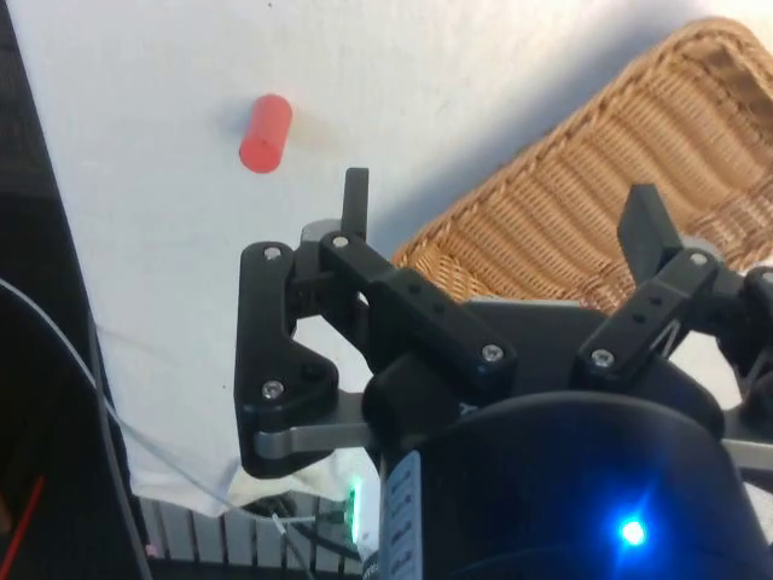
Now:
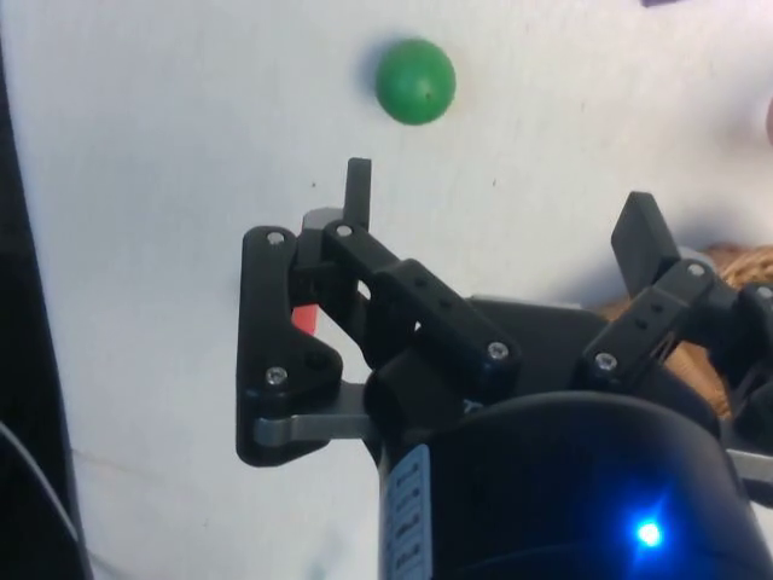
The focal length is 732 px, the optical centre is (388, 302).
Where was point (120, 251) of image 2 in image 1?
[102, 97]
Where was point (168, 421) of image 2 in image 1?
[171, 278]
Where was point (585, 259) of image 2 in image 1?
[535, 73]
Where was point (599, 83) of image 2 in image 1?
out of view
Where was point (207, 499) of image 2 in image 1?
[218, 361]
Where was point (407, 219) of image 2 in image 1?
[358, 40]
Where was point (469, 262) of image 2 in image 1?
[424, 85]
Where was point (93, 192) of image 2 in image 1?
[70, 35]
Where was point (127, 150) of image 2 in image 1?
out of view
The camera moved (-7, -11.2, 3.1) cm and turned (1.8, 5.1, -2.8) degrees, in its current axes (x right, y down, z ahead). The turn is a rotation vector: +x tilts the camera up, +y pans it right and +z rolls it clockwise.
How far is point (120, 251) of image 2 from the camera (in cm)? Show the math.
In image 1: (102, 97)
Lens distortion: small
Without the rotation = (102, 97) rotated by (-1.8, -5.1, 2.8) degrees = (37, 98)
Parallax in y = 98 − 251 = -153 px
Pixels from centre = 98 − 302 = -204 px
Depth = (focal length × move down − pixels from centre × move ahead) / parallax = (732 × (-11.2) − (-204) × 3.1) / (-153) = (-8198.4 − (-632.4)) / (-153) = -7566 / (-153) = 49.5 cm
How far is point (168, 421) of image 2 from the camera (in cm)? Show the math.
In image 1: (171, 278)
Lens distortion: small
Without the rotation = (171, 278) rotated by (-1.8, -5.1, 2.8) degrees = (99, 288)
Parallax in y = 288 − 421 = -133 px
Pixels from centre = 288 − 302 = -14 px
Depth = (focal length × move down − pixels from centre × move ahead) / parallax = (732 × (-11.2) − (-14) × 3.1) / (-133) = (-8198.4 − (-43.4)) / (-133) = -8155 / (-133) = 61.3 cm
